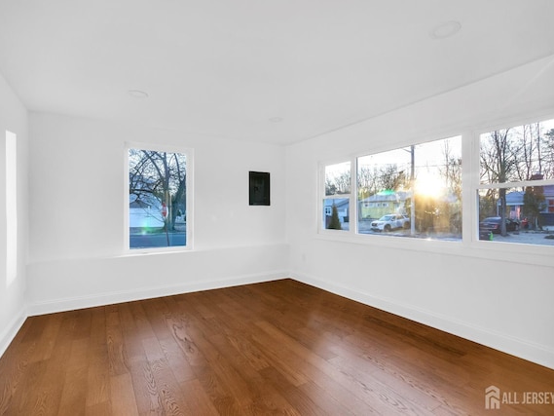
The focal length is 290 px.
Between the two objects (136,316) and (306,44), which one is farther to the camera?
(136,316)

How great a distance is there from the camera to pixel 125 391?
6.70 feet

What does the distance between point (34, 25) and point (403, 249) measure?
3.84 meters

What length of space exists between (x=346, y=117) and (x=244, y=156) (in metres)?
1.97

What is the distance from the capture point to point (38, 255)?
362cm

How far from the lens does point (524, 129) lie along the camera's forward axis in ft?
8.53

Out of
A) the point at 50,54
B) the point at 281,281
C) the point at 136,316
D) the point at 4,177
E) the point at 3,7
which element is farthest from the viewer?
the point at 281,281

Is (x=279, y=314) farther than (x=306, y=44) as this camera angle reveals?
Yes

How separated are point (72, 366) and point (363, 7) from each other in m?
3.34

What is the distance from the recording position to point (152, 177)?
174 inches

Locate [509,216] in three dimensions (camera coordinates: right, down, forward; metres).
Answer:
(2.11, 0.08, 2.67)

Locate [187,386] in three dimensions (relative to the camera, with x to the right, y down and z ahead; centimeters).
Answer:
(-64, 127, 210)

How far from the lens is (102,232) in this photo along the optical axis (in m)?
3.98

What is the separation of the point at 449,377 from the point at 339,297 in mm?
2034

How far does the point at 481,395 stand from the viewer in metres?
2.01

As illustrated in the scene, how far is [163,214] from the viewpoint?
4.50 meters

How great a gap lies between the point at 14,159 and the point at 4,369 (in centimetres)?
202

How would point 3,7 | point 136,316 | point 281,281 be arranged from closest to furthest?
point 3,7, point 136,316, point 281,281

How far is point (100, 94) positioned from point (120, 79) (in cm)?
55

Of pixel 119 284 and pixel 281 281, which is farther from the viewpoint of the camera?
pixel 281 281

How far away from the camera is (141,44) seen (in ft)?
6.94

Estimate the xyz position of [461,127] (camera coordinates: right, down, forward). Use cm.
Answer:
(183, -81, 294)

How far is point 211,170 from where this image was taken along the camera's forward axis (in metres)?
4.81
